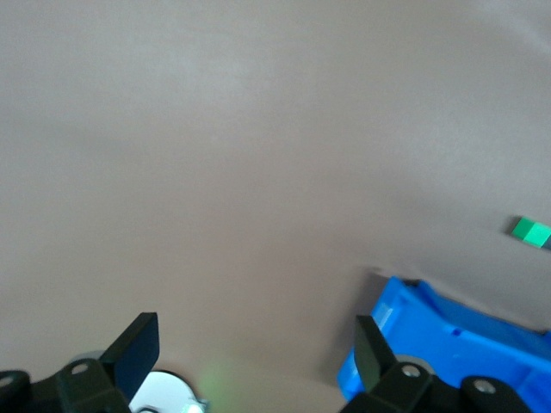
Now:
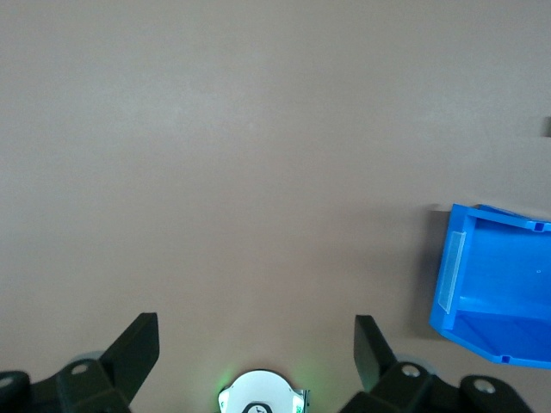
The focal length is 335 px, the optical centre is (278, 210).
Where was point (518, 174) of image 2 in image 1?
[466, 262]
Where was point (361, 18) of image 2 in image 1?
[354, 60]
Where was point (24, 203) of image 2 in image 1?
out of view
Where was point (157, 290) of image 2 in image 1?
[83, 273]
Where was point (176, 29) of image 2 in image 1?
[156, 14]
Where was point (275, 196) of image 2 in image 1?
[221, 217]
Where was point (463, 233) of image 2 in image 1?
[390, 309]
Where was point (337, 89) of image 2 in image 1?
[310, 127]
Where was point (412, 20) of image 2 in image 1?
[407, 77]
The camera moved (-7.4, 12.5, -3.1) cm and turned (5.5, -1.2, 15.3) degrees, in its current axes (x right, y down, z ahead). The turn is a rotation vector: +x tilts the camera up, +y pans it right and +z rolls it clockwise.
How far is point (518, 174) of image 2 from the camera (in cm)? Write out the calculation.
Same point in image 1: (466, 262)
Lens distortion: small
Corrected for the turn = (466, 262) rotated by (-5.5, 1.2, -15.3) degrees = (489, 242)
Disparity in y = 242 - 174 = 68 px
Pixels from centre = 242 - 210 = 32 px
Depth = (focal length · move down - pixels from centre · move ahead) / disparity = (335 · 12.5 - 32 · (-3.1)) / 68 = (4187.5 - (-99.2)) / 68 = 4286.7 / 68 = 63.0 cm
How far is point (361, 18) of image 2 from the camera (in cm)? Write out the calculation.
Same point in image 1: (354, 60)
Lens distortion: small
Corrected for the turn = (354, 60) rotated by (-5.5, 1.2, -15.3) degrees = (321, 81)
Disparity in y = 81 - 18 = 63 px
Pixels from centre = 81 - 210 = -129 px
Depth = (focal length · move down - pixels from centre · move ahead) / disparity = (335 · 12.5 - (-129) · (-3.1)) / 63 = (4187.5 - 399.9) / 63 = 3787.6 / 63 = 60.1 cm
